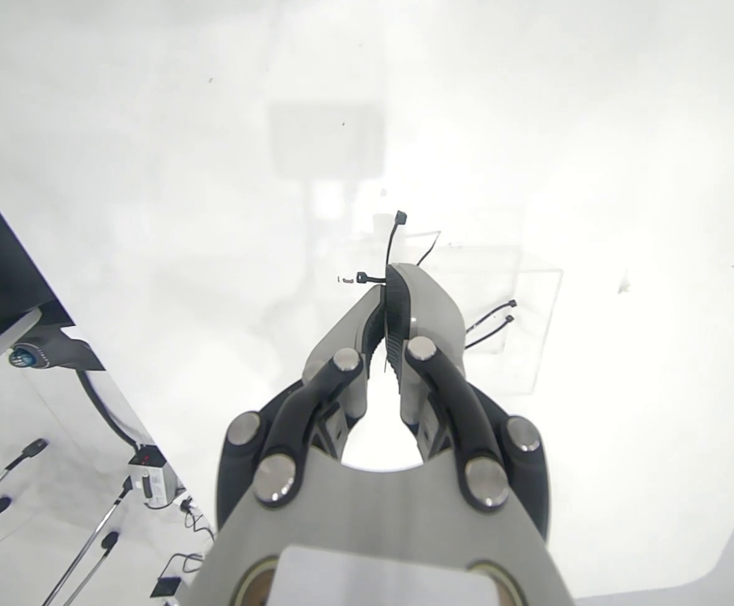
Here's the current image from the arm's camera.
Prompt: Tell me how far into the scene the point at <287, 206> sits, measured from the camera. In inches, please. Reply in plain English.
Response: The image puts the point at <287, 206> at a depth of 7.2 in.

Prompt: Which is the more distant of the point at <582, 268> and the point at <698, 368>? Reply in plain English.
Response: In this photo, of the point at <582, 268> and the point at <698, 368>, the more distant one is the point at <698, 368>.

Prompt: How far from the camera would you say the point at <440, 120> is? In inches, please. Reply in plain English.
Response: The camera sees the point at <440, 120> at a depth of 6.1 in.

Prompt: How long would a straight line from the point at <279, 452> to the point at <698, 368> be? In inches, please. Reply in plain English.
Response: Measured point to point, the point at <279, 452> and the point at <698, 368> are 13.8 in apart.

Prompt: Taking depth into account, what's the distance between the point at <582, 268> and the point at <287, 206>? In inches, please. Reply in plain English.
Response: The distance from the point at <582, 268> to the point at <287, 206> is 8.5 in.

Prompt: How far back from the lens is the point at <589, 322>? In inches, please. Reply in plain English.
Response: In this image, the depth of the point at <589, 322> is roughly 8.4 in.

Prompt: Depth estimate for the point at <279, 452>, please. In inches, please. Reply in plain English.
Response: The distance between the lens and the point at <279, 452> is 2.6 in.

